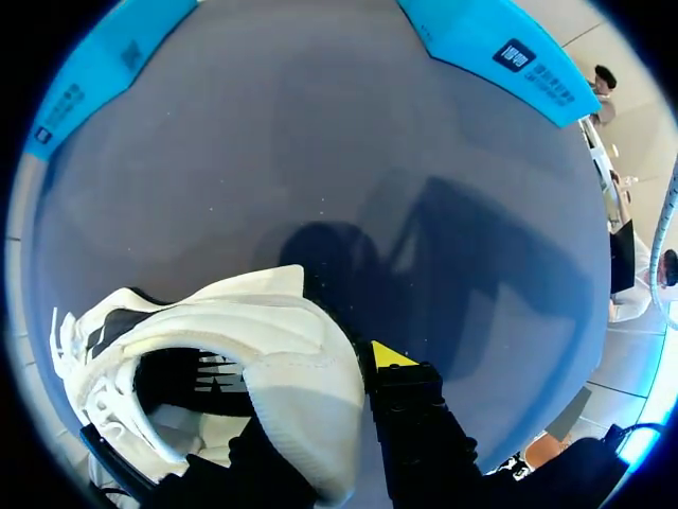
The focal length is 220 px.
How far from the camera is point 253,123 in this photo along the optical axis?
0.143 m

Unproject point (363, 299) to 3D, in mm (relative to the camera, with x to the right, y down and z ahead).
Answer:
(7, 28, 159)

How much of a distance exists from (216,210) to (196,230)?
22mm

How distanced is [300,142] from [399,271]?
126 millimetres

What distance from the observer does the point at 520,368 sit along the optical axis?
0.647 feet

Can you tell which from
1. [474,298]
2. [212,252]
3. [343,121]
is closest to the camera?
[212,252]

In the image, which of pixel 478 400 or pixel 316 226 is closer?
pixel 316 226

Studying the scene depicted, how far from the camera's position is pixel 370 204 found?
0.161 metres

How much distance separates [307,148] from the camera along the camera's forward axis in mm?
152

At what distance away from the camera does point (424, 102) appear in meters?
0.176

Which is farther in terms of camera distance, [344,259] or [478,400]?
[478,400]

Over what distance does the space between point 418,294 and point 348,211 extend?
8.3cm

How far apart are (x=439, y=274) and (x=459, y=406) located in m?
0.146

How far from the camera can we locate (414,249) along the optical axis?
0.551ft

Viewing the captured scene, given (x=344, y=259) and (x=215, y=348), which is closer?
(x=215, y=348)

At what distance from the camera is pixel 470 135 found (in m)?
0.186

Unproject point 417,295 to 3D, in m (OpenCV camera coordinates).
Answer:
(0.050, 0.027, 0.168)

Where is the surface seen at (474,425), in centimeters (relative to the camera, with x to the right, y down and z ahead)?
(14.3, 19.5, 18.2)

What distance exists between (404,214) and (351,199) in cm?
4.2

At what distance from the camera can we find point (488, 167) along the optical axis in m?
0.189

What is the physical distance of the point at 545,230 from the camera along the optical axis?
21.0cm

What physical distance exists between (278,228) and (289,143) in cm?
6.8

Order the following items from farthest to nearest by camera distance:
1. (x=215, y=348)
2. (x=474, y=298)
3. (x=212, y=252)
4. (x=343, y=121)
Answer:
(x=474, y=298) → (x=343, y=121) → (x=212, y=252) → (x=215, y=348)
